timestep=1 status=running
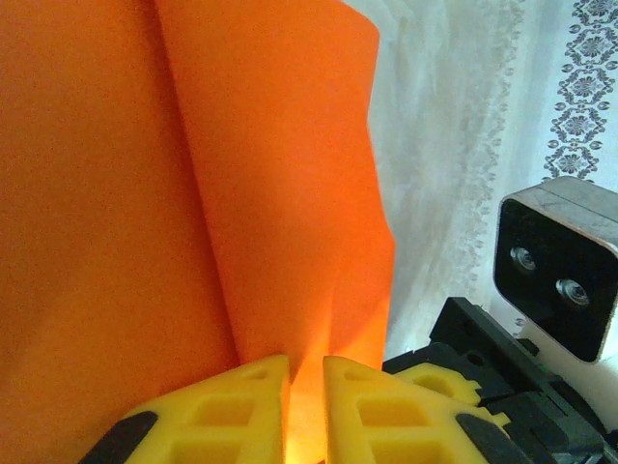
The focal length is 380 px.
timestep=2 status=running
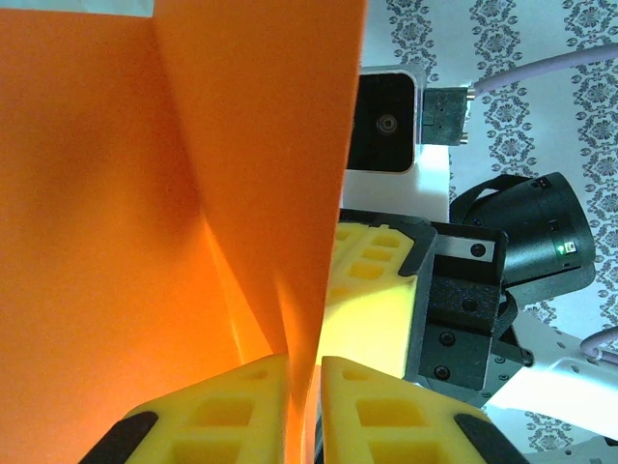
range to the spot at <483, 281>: 16.4 centimetres
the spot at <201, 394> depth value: 7.0 centimetres
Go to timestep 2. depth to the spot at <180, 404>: 6.6 centimetres
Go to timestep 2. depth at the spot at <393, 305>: 11.1 centimetres
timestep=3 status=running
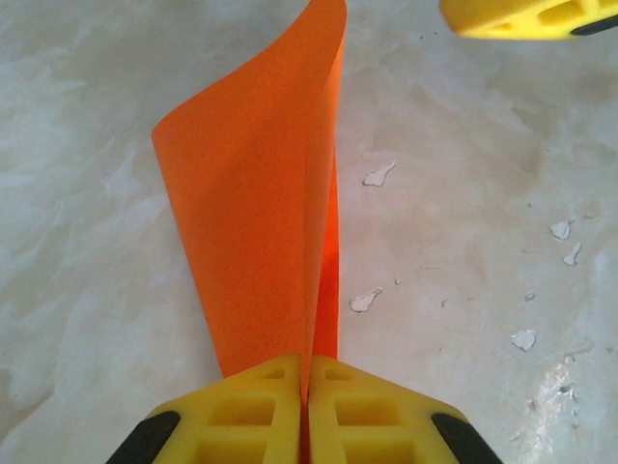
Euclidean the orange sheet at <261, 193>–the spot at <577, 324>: 11.9 centimetres
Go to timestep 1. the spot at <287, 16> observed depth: 7.6 centimetres
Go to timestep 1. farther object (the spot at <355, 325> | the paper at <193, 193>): The spot at <355, 325>
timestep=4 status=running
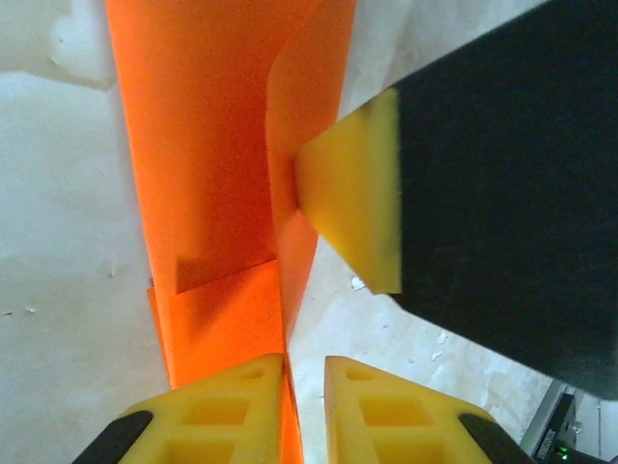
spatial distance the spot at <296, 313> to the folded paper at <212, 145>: 5.9 centimetres
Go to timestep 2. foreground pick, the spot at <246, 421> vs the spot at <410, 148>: The spot at <246, 421>
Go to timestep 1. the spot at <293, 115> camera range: 8.1 centimetres
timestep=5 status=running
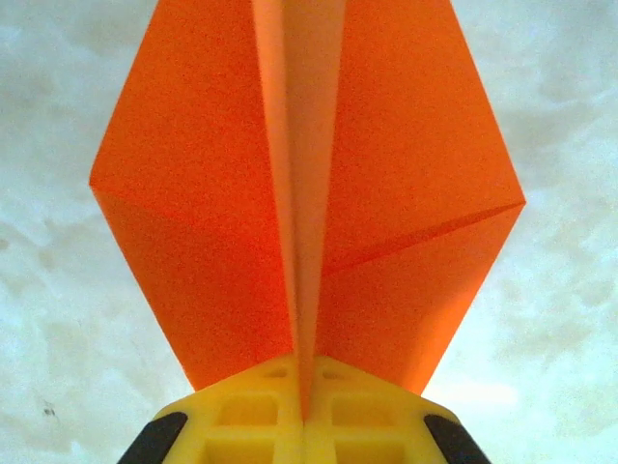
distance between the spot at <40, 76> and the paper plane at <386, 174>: 12.8 centimetres
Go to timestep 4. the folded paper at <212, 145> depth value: 10.0 centimetres
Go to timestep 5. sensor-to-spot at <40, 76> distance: 13.2 centimetres
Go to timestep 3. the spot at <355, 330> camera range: 12.8 centimetres
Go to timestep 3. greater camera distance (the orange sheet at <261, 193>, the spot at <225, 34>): The spot at <225, 34>
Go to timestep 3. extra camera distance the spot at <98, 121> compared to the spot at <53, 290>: 3.3 centimetres
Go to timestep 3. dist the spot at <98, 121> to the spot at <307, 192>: 10.5 centimetres
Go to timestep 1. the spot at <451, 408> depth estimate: 6.5 centimetres
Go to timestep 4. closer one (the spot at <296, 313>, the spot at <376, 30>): The spot at <296, 313>
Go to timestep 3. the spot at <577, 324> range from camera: 12.9 centimetres
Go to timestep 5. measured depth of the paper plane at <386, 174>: 8.3 centimetres
